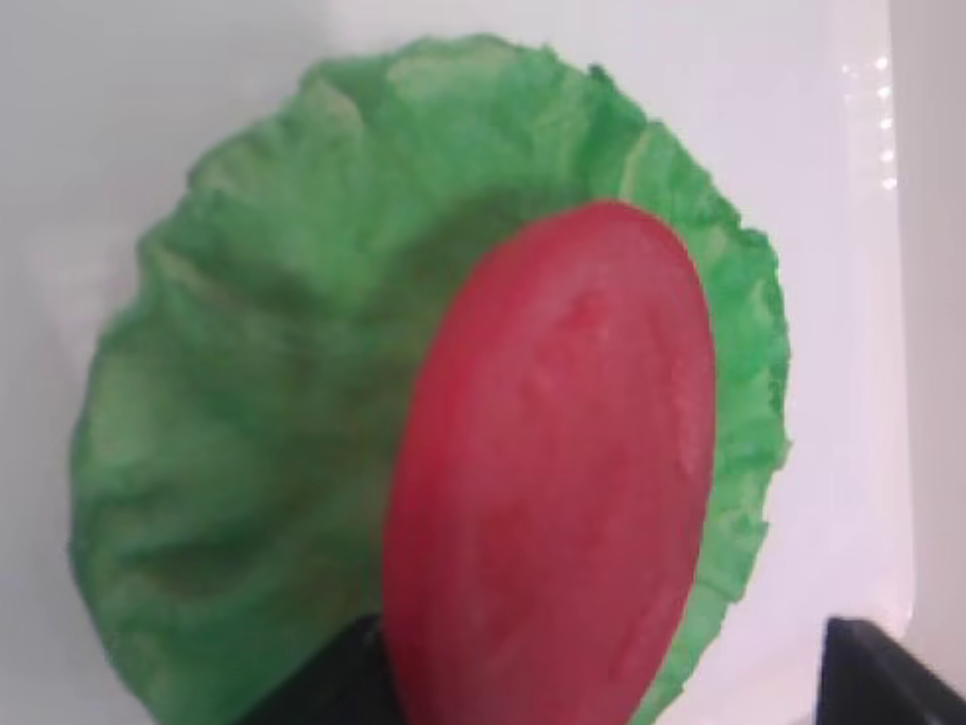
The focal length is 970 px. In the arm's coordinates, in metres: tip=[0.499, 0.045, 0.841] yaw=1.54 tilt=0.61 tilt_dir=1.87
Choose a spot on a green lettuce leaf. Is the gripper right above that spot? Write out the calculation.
Green lettuce leaf: at (214, 457)
Spot straight below the gripper: (599, 642)
Gap right in the picture ≈ -0.038 m
Gap up in the picture ≈ 0.023 m
Picture right, in the arm's axes = (cos(yaw), sin(yaw)) = (cos(1.54), sin(1.54)) = (0.031, 1.000)
Picture up, in the arm's axes = (-sin(yaw), cos(yaw)) = (-1.000, 0.031)
Move = gap right · picture right + gap up · picture up = -0.038 · (0.031, 1.000) + 0.023 · (-1.000, 0.031) = (-0.024, -0.037) m
Target = tip + move = (0.499, 0.045) + (-0.024, -0.037) = (0.475, 0.008) m
Distance to move = √((-0.024)² + (-0.037)²) = 0.044 m
Lined up (within 0.02 m)? 0.044 ≥ 0.02, so no
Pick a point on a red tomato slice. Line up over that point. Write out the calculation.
Red tomato slice: at (552, 516)
Spot straight below the gripper: (599, 642)
Gap right in the picture ≈ -0.008 m
Gap up in the picture ≈ 0.018 m
Picture right, in the arm's axes = (cos(yaw), sin(yaw)) = (cos(1.54), sin(1.54)) = (0.031, 1.000)
Picture up, in the arm's axes = (-sin(yaw), cos(yaw)) = (-1.000, 0.031)
Move = gap right · picture right + gap up · picture up = -0.008 · (0.031, 1.000) + 0.018 · (-1.000, 0.031) = (-0.018, -0.007) m
Target = tip + move = (0.499, 0.045) + (-0.018, -0.007) = (0.481, 0.038) m
Distance to move = √((-0.018)² + (-0.007)²) = 0.019 m
Lined up before the move (within 0.02 m)? 0.019 < 0.02, so yes
